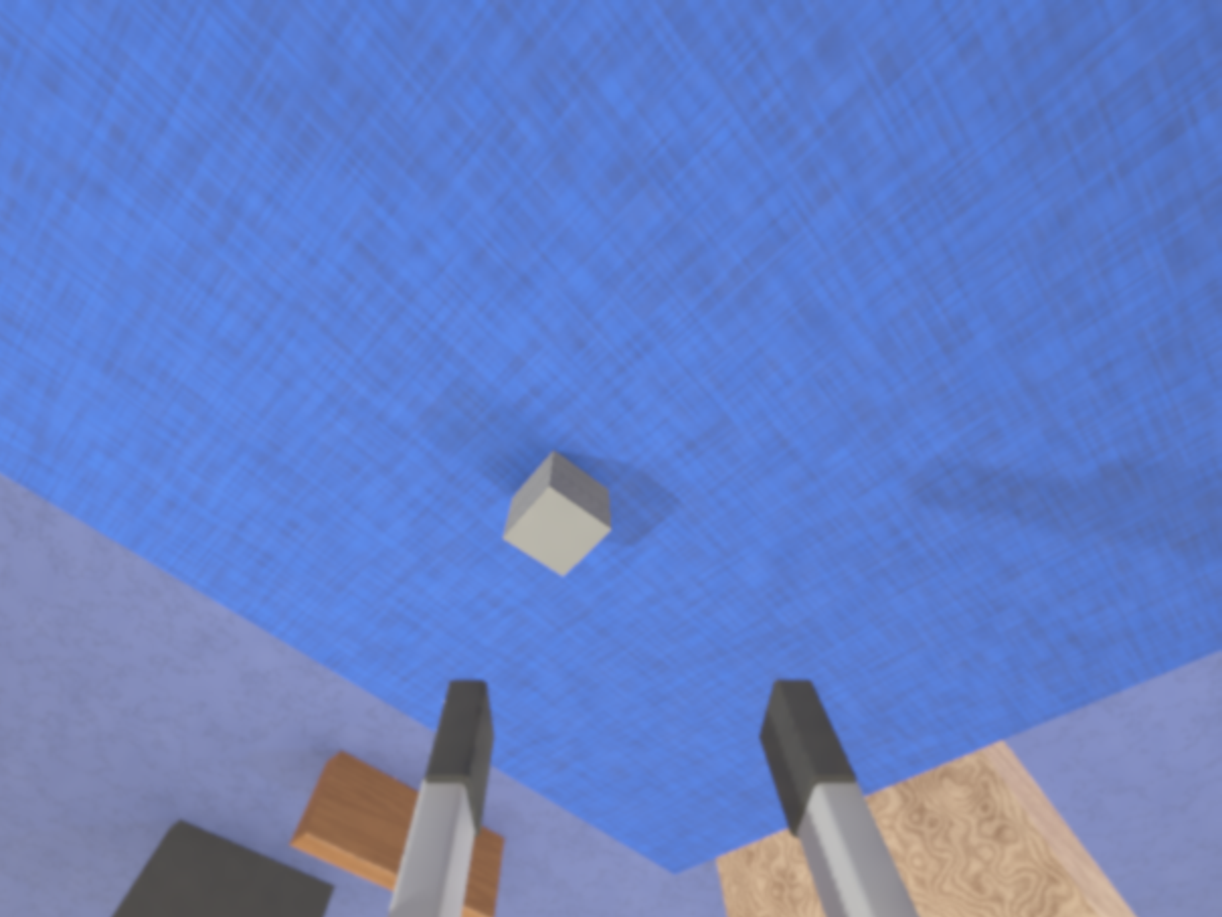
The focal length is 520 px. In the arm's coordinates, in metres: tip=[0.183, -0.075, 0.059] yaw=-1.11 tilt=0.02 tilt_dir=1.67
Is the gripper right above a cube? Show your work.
Cube: pixel (559, 515)
Where the gripper would land: (606, 425)
Error right in the image ≈ -0.021 m
Error up in the image ≈ -0.027 m
Image right, in the arm's axes = (cos(yaw), sin(yaw)) = (cos(-1.11), sin(-1.11)) = (0.445, -0.896)
Image up, in the arm's axes = (-sin(yaw), cos(yaw)) = (0.896, 0.445)
Move = error right × image right + error up × image up = -0.021 × (0.445, -0.896) + (-0.027) × (0.896, 0.445) = (-0.034, 0.007) m
Goal = tip + move = (0.183, -0.075) + (-0.034, 0.007) = (0.149, -0.068) m
Distance to move = √((-0.034)² + 0.007²) = 0.035 m
Lined up (within 0.02 m)? 0.035 ≥ 0.02, so no
